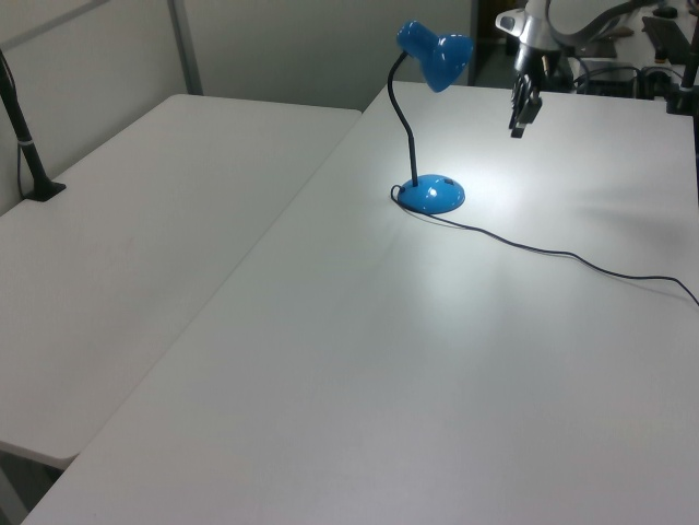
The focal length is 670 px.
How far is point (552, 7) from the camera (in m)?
0.994
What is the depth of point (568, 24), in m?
0.987
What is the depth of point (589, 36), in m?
0.994
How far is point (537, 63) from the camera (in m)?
1.160
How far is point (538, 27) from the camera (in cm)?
111.6
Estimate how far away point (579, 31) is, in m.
0.987
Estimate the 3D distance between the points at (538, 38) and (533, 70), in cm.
5.9
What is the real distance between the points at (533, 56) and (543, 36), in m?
0.040
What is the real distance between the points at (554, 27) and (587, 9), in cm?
5.6
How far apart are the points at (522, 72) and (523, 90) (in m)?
0.039
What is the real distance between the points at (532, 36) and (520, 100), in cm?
12.4
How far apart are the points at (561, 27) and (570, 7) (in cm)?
3.2
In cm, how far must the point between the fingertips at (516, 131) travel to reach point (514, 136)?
2.4
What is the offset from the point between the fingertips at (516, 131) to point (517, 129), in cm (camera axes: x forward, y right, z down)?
-3.3, -0.6, 0.2
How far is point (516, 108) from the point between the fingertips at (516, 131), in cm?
4.3
